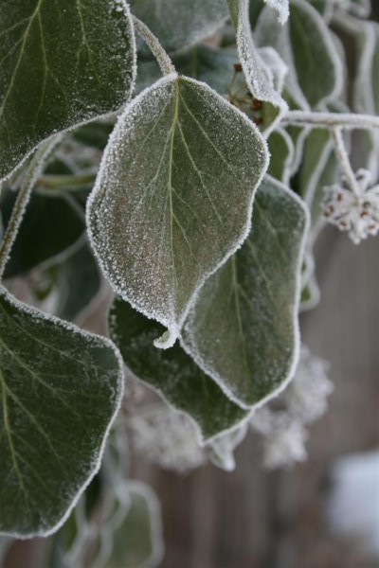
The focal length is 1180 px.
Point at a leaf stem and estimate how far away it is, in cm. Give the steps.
Position in the image: (345, 160)
Edge pixels: (333, 128), (357, 196)
Span in the image = sqrt((357 - 333)**2 + (196 - 128)**2) = 72 px
Physical span ~ 2.1 cm
Distance = focal length * physical span / span in the image = 1180 * 2.1 / 72 = 34.4 cm
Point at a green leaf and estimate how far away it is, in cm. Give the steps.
Position in the image: (172, 196)
Edge pixels: (157, 344), (201, 84)
Span in the image = sqrt((201 - 157)**2 + (344 - 84)**2) = 264 px
Physical span ~ 6.4 cm
Distance = focal length * physical span / span in the image = 1180 * 6.4 / 264 = 28.6 cm
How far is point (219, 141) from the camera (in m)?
0.291
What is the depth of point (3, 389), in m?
0.321
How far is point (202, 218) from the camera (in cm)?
29.0
